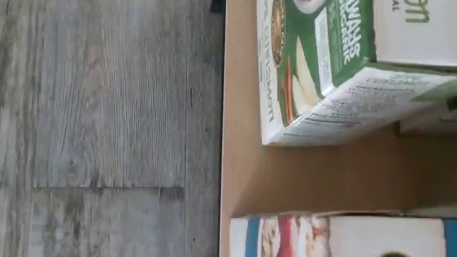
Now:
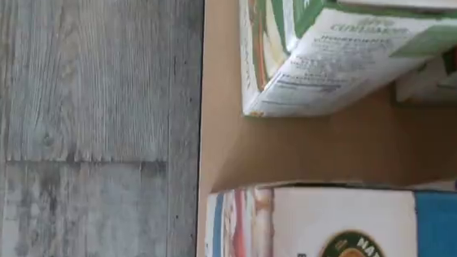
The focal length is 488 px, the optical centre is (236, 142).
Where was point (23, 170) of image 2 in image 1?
[48, 196]
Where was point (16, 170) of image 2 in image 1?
[42, 196]
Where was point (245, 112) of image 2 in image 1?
[264, 142]
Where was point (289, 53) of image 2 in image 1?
[324, 97]
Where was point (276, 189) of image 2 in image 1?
[331, 218]
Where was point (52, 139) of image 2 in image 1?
[76, 166]
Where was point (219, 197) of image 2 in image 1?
[253, 222]
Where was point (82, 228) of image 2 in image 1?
[104, 251]
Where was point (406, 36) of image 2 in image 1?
[428, 86]
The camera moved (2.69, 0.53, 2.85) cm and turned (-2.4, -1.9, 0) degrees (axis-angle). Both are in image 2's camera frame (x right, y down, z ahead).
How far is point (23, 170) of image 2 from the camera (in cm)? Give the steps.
Same point in image 1: (48, 196)
Lens distortion: small
With the camera's turn undone = (48, 196) rotated by (2.4, 1.9, 0) degrees = (67, 175)
Disparity in x = 67 - 23 = 44 px
Pixels from centre = 67 - 236 = -169 px
Depth = (focal length * move right - pixels from centre * move ahead) / disparity = (488 * 2.69 - (-169) * 2.85) / 44 = (1312.72 - (-481.65)) / 44 = 1794.37 / 44 = 40.8 cm
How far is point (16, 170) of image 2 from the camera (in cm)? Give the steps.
Same point in image 1: (42, 196)
Lens distortion: small
With the camera's turn undone = (42, 196) rotated by (2.4, 1.9, 0) degrees = (61, 175)
Disparity in x = 61 - 16 = 45 px
Pixels from centre = 61 - 236 = -175 px
Depth = (focal length * move right - pixels from centre * move ahead) / disparity = (488 * 2.69 - (-175) * 2.85) / 45 = (1312.72 - (-498.75)) / 45 = 1811.47 / 45 = 40.3 cm
